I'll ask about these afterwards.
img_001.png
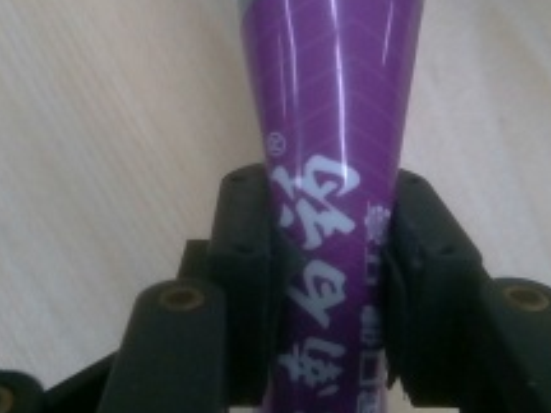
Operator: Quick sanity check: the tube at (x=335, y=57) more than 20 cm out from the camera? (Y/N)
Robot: N
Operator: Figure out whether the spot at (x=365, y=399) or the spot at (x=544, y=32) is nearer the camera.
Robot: the spot at (x=365, y=399)
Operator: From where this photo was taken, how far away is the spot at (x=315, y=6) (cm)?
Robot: 7.4 cm
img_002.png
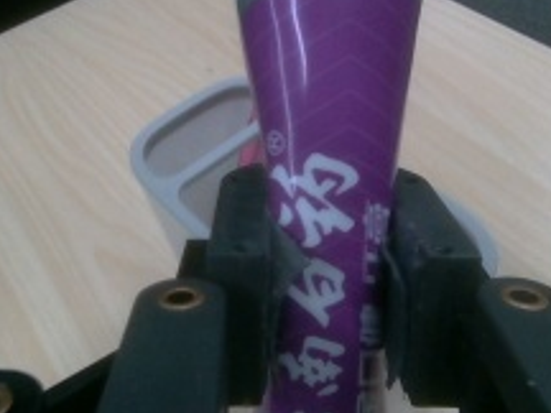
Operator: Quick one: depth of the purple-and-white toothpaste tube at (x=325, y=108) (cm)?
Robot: 7.7 cm
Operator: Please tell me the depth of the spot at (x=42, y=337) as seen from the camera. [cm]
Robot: 31.6 cm
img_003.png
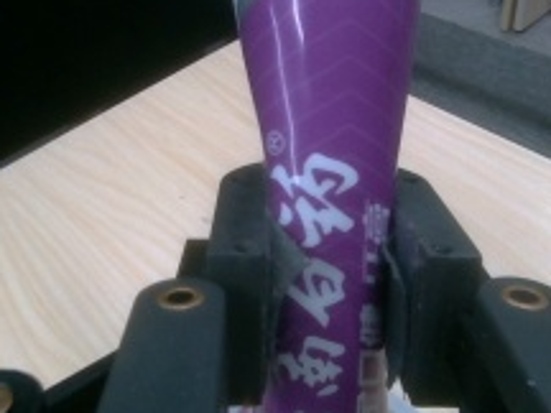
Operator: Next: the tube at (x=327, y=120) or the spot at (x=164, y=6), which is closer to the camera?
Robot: the tube at (x=327, y=120)
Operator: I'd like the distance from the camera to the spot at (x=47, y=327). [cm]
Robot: 35.7 cm
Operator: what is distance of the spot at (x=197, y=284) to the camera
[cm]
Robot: 7.3 cm
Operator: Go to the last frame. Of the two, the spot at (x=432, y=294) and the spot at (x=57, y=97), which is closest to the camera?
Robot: the spot at (x=432, y=294)
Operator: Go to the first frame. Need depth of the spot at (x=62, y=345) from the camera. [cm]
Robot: 15.6 cm
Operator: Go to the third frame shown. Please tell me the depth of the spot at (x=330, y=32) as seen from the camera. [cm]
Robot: 7.5 cm
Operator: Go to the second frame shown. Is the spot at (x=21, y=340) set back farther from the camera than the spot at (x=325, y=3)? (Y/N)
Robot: Y
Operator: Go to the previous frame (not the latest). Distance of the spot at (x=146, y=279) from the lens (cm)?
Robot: 33.2 cm
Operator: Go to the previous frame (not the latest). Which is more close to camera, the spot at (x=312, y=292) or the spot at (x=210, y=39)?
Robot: the spot at (x=312, y=292)
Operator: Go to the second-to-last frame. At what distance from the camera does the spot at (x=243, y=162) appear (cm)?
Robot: 24.4 cm
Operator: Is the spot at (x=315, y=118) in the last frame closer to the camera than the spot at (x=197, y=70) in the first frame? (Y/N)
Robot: Y
